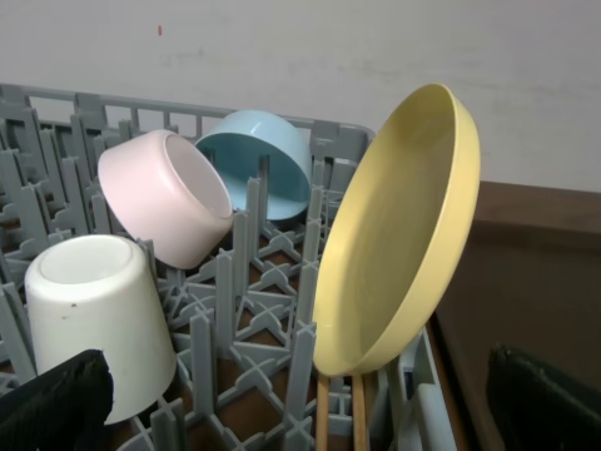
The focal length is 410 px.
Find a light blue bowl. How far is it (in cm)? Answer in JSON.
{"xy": [253, 133], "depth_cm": 34.1}
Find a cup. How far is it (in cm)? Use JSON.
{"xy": [92, 290], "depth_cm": 19.5}
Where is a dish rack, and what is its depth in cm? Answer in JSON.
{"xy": [33, 194], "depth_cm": 30.2}
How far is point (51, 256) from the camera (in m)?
0.212
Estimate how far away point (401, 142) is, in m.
0.298
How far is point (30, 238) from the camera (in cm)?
39.2
